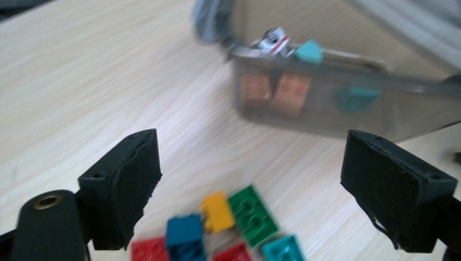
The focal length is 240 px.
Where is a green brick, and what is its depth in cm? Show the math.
Location: (250, 213)
Opposite edges: (236, 192), (265, 240)
Size in the image = sqrt((265 - 236)**2 + (240 - 192)**2) = 56 px
Actual size ~ 4.8 cm
Distance from the camera = focal length * actual size / size in the image = 240 * 4.8 / 56 = 20.6 cm
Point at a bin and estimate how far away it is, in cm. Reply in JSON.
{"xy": [337, 102], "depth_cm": 19.2}
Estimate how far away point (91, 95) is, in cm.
28.2
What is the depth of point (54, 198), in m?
0.06
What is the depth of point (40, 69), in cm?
29.4
